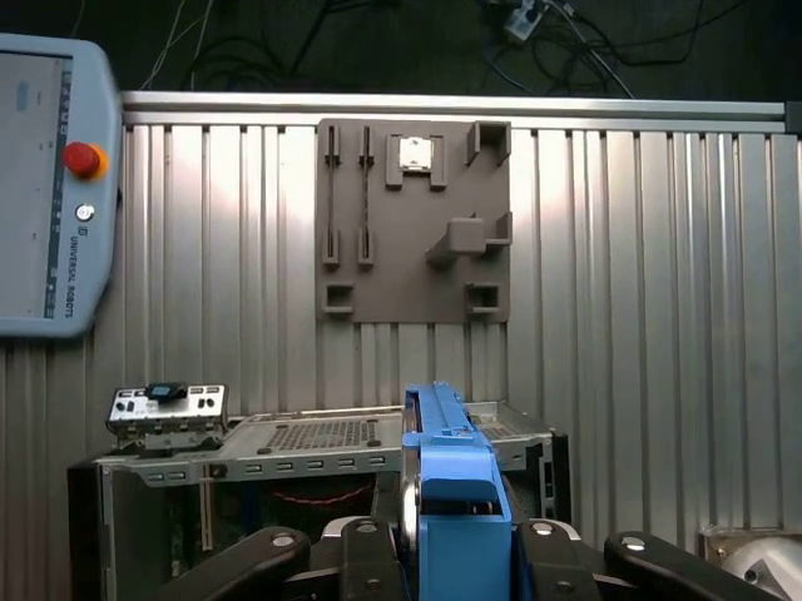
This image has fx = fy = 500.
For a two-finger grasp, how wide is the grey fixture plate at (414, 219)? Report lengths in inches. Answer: Roughly 8.0 inches.
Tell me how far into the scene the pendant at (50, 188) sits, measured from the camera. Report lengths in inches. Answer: Roughly 19.0 inches.
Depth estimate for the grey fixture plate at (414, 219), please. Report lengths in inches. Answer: Roughly 20.8 inches.
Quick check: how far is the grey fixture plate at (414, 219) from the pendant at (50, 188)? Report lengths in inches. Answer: Roughly 14.2 inches.
